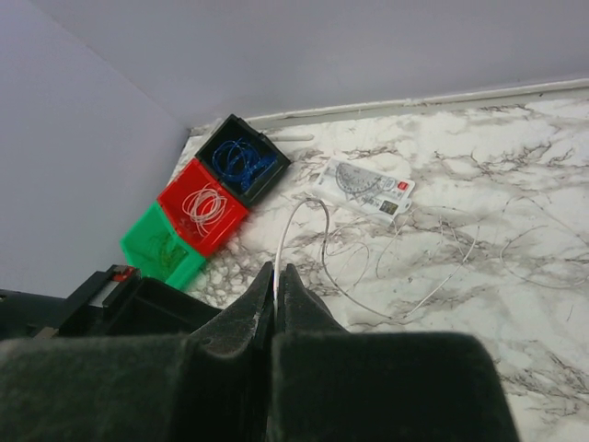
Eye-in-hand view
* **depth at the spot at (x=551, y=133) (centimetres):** 47.9
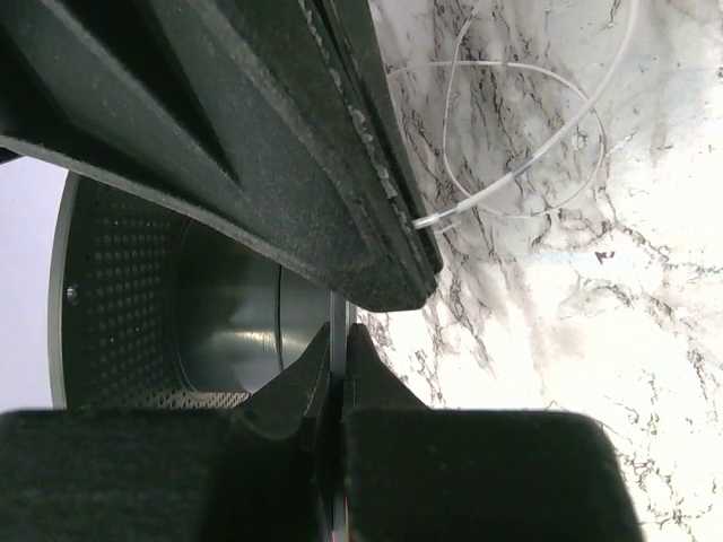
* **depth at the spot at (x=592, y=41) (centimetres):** 18.8
